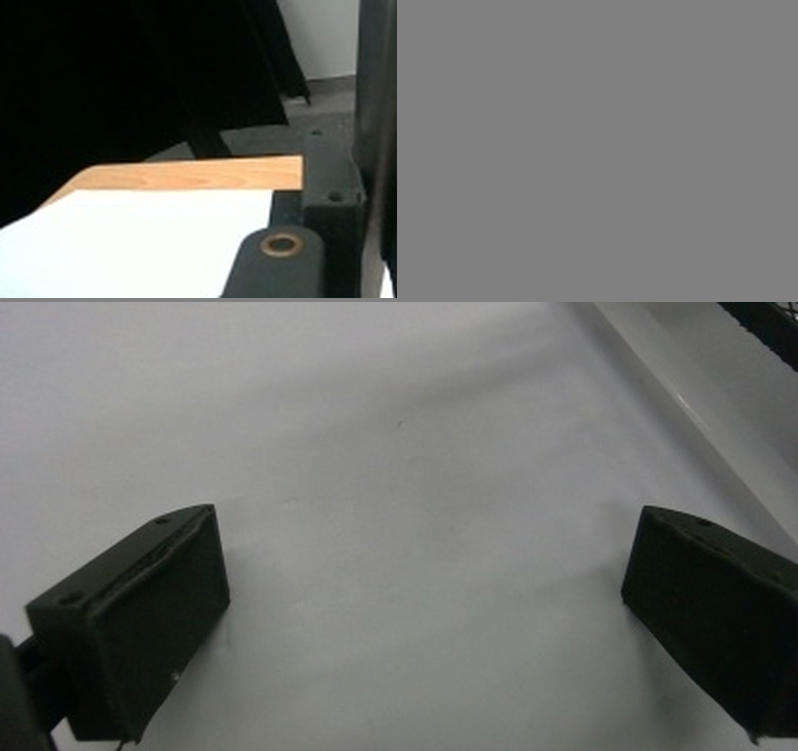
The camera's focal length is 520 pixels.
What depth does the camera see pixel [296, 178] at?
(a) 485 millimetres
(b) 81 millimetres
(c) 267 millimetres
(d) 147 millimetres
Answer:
(a) 485 millimetres
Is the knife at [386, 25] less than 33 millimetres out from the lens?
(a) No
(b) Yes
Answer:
(a) No
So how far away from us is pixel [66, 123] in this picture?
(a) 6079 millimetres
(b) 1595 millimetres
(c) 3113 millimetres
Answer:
(b) 1595 millimetres
